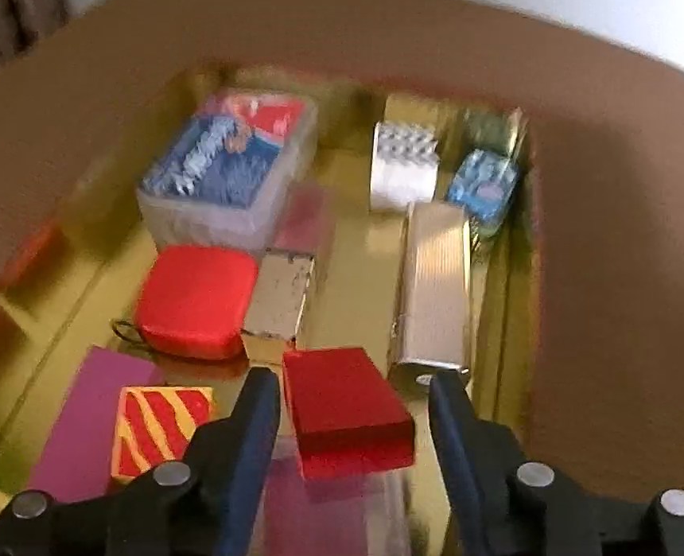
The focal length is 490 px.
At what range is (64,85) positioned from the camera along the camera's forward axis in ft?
1.041

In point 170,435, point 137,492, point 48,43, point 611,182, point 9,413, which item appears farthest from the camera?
point 48,43

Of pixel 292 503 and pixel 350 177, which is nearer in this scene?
pixel 292 503

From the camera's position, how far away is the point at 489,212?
21.2 cm

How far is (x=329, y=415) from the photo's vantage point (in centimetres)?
12.0

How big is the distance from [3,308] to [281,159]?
139mm

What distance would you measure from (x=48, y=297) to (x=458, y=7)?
408mm

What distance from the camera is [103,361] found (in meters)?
0.165

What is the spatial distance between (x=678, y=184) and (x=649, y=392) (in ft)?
0.526

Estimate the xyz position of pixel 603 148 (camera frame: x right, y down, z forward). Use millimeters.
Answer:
(168, -82, 274)

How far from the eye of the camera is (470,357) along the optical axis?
0.566 ft

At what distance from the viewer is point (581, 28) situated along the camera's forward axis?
38.8cm

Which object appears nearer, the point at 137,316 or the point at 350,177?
the point at 137,316

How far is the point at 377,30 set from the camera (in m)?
0.356

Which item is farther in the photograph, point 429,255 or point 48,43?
point 48,43

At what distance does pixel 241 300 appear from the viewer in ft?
0.598

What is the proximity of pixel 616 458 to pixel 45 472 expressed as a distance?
0.688ft

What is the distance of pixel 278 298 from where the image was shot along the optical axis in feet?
0.596

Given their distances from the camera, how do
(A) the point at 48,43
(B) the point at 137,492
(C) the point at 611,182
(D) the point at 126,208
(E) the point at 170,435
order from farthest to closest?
(A) the point at 48,43, (C) the point at 611,182, (D) the point at 126,208, (E) the point at 170,435, (B) the point at 137,492

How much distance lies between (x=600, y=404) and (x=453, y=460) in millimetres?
124

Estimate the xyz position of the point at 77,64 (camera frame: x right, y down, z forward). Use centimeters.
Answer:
(-22.3, -17.4, 33.7)

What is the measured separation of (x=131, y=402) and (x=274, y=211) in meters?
0.100

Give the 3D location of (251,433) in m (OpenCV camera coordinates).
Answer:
(-0.017, 0.030, 0.089)
